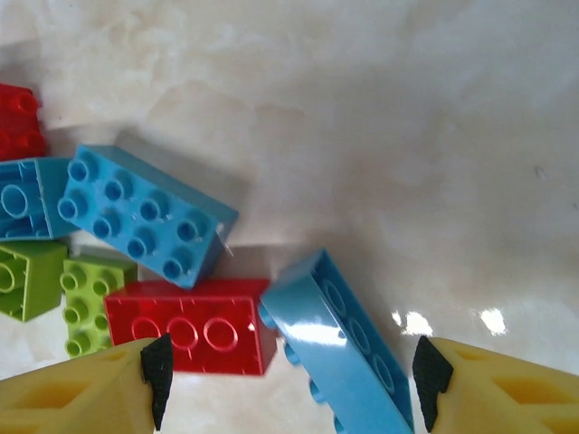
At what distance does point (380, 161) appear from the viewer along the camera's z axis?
128mm

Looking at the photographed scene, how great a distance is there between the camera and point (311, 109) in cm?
13.0

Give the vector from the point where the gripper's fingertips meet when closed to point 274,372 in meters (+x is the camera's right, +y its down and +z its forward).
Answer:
(-0.007, 0.030, 0.060)

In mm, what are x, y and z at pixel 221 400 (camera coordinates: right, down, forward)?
(-31, 83, 163)

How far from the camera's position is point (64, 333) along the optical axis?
0.585 feet

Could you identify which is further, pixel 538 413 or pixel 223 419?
pixel 223 419

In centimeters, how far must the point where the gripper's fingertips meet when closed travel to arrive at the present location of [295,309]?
2.0

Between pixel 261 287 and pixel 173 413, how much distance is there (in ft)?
0.295

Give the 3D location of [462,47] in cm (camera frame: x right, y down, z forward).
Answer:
(5.6, -5.7, 11.5)

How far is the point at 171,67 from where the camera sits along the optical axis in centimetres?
14.0

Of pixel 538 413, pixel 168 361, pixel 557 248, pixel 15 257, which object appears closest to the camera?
pixel 538 413

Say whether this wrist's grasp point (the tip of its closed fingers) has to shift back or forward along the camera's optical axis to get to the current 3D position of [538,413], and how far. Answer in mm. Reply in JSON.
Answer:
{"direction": "back", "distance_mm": 37}

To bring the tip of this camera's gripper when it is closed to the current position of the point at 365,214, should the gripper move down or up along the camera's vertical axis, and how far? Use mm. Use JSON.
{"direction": "up", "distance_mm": 38}

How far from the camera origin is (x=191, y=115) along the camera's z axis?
0.464ft

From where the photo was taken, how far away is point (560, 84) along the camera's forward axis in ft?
0.362

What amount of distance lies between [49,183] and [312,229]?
106 millimetres

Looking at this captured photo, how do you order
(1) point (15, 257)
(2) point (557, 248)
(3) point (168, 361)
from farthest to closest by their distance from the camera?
(1) point (15, 257), (2) point (557, 248), (3) point (168, 361)

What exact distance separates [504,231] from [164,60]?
142mm

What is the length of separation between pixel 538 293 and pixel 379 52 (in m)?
0.100

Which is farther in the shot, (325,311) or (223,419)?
(223,419)

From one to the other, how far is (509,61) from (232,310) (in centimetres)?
12.5

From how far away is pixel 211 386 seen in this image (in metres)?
0.163

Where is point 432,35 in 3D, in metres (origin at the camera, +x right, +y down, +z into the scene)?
(0.047, -0.061, 0.116)

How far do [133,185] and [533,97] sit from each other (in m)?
0.141

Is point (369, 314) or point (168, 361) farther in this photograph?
point (369, 314)

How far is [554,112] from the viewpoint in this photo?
11.2cm

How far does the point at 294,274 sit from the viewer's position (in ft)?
0.397
